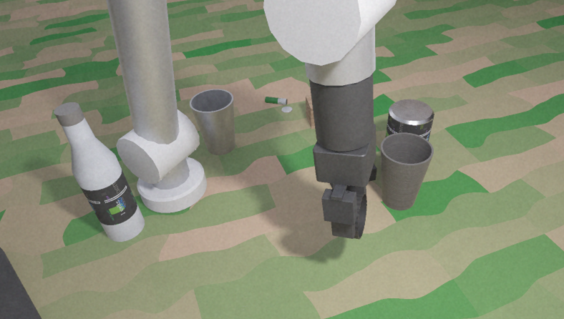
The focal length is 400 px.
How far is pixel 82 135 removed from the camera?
0.52 metres

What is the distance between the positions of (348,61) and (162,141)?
1.156ft

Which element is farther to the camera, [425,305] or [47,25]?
[47,25]

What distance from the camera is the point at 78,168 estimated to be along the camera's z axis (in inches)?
21.37

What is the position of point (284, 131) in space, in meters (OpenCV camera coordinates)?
(0.005, -0.059, 0.829)

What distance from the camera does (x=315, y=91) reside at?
38.3 centimetres

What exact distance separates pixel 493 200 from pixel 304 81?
0.51m

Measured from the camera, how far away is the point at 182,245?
2.039ft

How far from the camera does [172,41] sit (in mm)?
1212

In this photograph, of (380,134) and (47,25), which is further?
(47,25)

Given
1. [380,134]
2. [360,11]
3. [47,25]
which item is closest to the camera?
[360,11]

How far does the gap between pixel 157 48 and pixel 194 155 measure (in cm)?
32.1

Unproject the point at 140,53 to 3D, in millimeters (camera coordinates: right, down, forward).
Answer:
(-172, -129, 489)

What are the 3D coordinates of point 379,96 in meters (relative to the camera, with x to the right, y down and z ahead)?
(0.223, -0.144, 0.905)

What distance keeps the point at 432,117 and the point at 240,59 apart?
60.3 centimetres

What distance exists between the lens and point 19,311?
0.54 meters

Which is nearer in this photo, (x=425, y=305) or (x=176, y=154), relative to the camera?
(x=425, y=305)

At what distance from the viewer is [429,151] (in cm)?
59.8

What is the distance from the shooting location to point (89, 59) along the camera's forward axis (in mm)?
1150

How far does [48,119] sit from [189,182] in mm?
471

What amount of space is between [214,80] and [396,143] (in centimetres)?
54.8

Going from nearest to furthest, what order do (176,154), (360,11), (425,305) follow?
(360,11) → (425,305) → (176,154)

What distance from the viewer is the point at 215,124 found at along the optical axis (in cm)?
72.6
